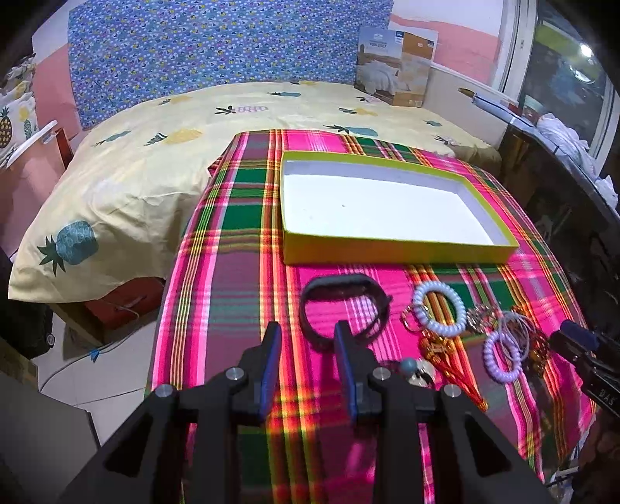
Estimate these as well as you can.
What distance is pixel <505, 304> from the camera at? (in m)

about 0.190 meters

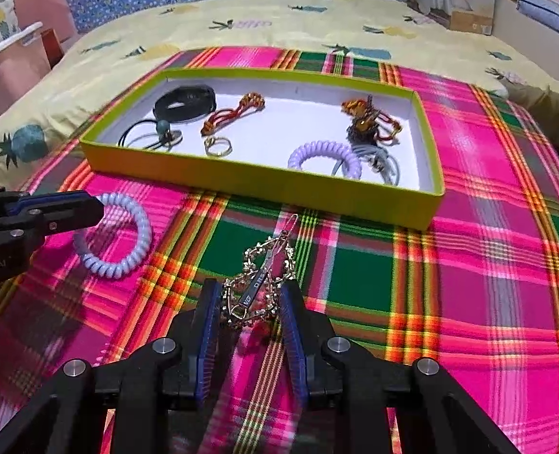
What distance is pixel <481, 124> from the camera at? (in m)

about 0.277 meters

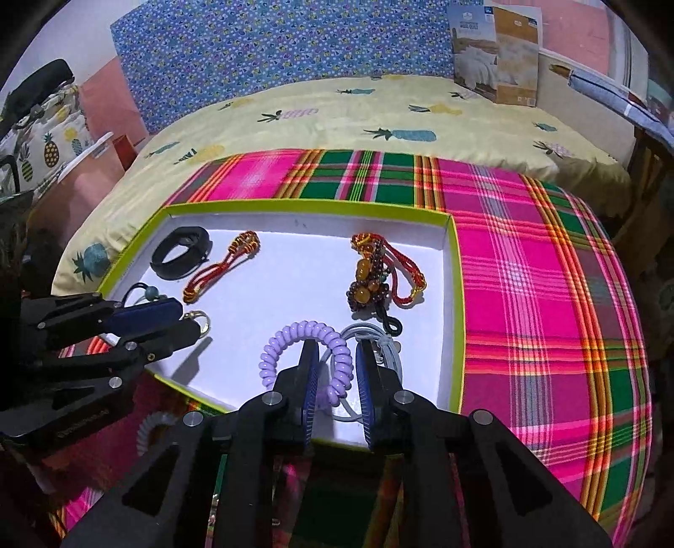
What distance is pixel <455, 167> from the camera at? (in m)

about 0.264 meters

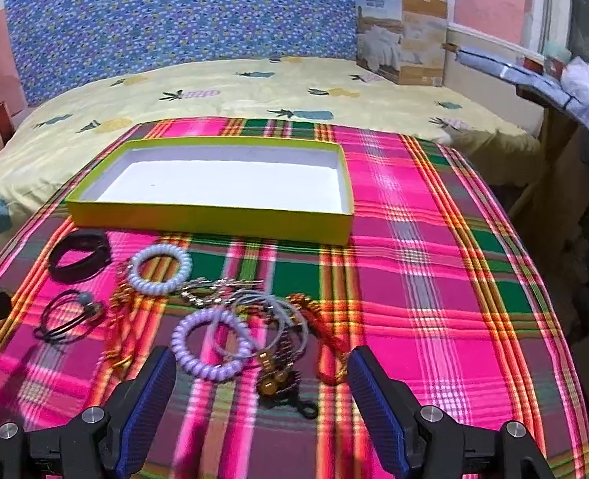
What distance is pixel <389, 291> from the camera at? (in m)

about 0.238 meters

